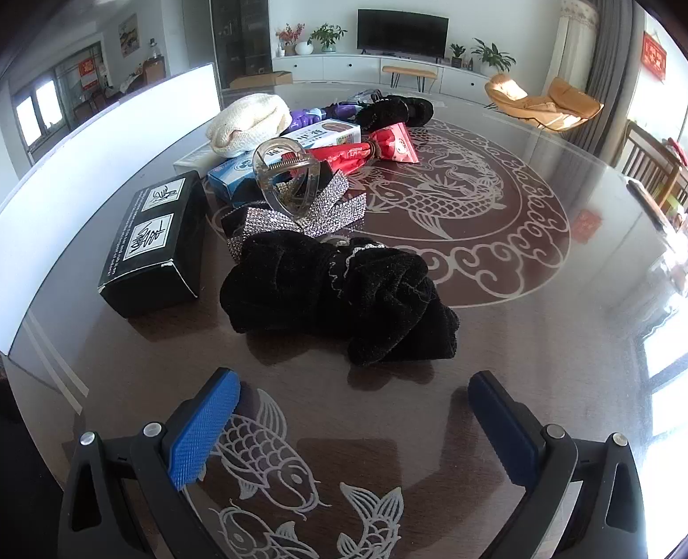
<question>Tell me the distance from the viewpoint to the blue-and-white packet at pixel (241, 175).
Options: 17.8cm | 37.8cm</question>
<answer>17.8cm</answer>
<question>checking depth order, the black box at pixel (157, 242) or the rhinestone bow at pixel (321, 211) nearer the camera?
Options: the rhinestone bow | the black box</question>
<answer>the black box</answer>
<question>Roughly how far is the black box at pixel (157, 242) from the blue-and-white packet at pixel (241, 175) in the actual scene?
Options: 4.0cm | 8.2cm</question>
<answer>8.2cm</answer>
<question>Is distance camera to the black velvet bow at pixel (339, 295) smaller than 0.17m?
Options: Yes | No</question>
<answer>Yes</answer>
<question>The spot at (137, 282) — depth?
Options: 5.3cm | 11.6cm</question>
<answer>11.6cm</answer>
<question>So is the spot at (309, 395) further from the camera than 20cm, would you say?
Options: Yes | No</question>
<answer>No</answer>
